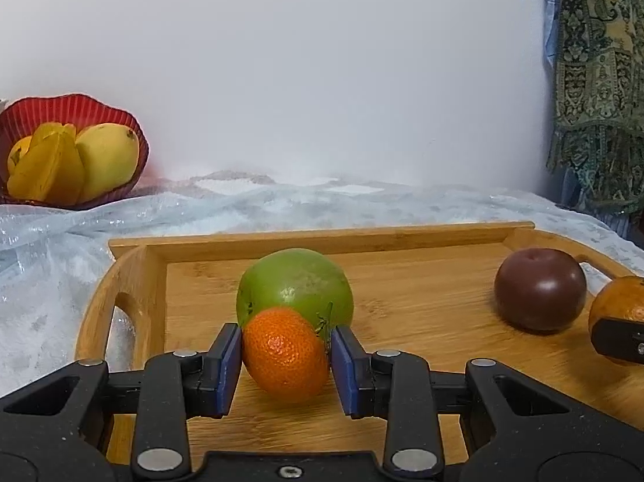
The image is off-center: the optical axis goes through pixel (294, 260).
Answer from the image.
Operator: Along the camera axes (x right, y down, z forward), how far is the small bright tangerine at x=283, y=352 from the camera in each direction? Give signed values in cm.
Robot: (-0.2, 4.3, 14.6)
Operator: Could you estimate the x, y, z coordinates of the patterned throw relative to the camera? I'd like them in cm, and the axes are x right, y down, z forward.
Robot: (65.2, -26.8, 59.3)
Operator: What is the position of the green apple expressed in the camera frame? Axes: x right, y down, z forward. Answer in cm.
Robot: (0.4, 2.4, 20.4)
